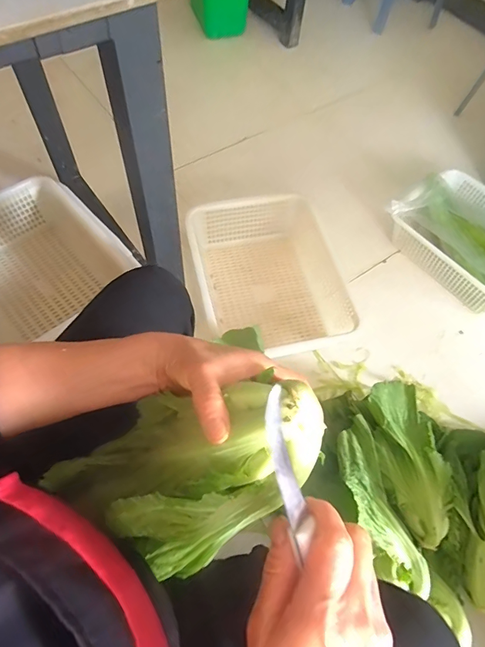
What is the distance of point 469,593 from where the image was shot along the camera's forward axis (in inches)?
28.21

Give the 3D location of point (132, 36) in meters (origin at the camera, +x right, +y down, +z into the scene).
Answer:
(-0.107, -0.279, 0.404)

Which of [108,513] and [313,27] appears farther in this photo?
[313,27]

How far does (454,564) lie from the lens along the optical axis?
0.761 m

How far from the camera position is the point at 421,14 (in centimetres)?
173.9

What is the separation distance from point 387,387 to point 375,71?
4.191 feet

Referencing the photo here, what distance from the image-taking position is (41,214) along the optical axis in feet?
3.131

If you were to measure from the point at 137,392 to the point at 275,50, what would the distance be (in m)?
1.611

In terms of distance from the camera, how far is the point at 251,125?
133.3 cm

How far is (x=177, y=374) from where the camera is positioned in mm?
322

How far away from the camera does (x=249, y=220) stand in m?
1.080

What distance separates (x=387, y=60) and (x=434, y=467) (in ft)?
5.027

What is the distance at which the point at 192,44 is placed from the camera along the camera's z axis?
1513mm

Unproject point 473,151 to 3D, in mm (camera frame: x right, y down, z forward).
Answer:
(766, -571, 1376)

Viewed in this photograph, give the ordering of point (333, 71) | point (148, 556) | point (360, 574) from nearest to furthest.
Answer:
point (360, 574), point (148, 556), point (333, 71)

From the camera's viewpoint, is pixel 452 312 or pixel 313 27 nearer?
pixel 452 312

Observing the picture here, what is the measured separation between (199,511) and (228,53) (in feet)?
5.474

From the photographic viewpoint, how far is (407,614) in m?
0.383

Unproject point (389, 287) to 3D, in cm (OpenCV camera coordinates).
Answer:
(38.6, -9.5, 108.8)

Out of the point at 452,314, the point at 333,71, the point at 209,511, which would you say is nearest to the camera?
the point at 209,511

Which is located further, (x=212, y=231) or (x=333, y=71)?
(x=333, y=71)

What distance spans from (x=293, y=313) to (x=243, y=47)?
3.757 ft

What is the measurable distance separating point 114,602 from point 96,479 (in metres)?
0.147
